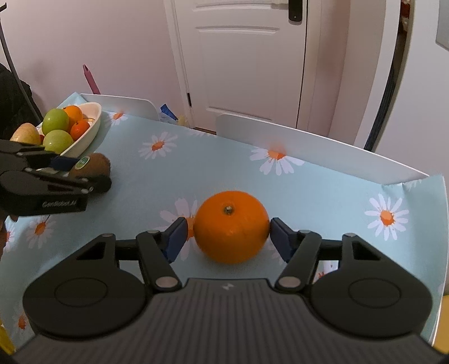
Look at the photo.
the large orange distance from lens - 12.0 cm.
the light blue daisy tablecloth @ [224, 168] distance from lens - 23.1 cm.
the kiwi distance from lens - 20.2 cm.
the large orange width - 4.8 cm.
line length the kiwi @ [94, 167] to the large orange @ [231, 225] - 17.6 cm.
